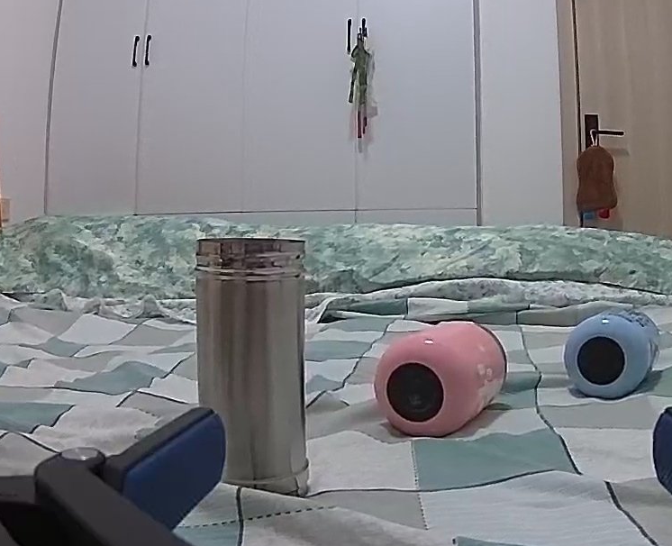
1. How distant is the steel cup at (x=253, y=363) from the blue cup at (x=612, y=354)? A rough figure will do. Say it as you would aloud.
Thirty-eight centimetres.
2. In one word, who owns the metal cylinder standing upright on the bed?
Unknown
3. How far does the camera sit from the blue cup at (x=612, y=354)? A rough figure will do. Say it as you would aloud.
Fifty-nine centimetres.
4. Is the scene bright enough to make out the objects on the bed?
Yes, bright enough
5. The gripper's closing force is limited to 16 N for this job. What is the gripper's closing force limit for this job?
16 N
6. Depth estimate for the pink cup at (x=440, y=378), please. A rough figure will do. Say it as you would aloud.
Forty-nine centimetres.
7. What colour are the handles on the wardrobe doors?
The wardrobe door handles are black.
